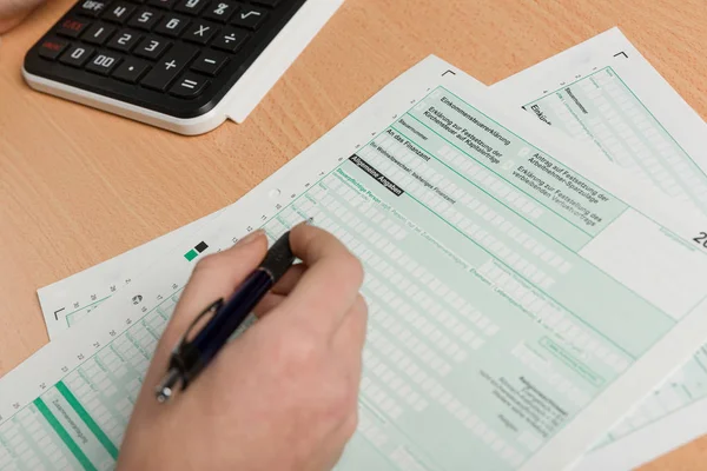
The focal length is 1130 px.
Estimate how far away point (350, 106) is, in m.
0.670
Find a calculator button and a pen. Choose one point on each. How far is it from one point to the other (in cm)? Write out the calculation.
Calculator button: at (169, 67), depth ~ 68.4 cm
Pen: at (223, 320), depth ~ 51.7 cm
Offset across the image ~ 15.0 cm
Depth offset = 68.4 - 51.7 = 16.7 cm
Straight-line distance = sqrt(offset across the image**2 + depth offset**2) = sqrt(15.0**2 + 16.7**2) = 22.4 cm
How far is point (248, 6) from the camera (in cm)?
70.0
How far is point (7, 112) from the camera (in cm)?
72.3
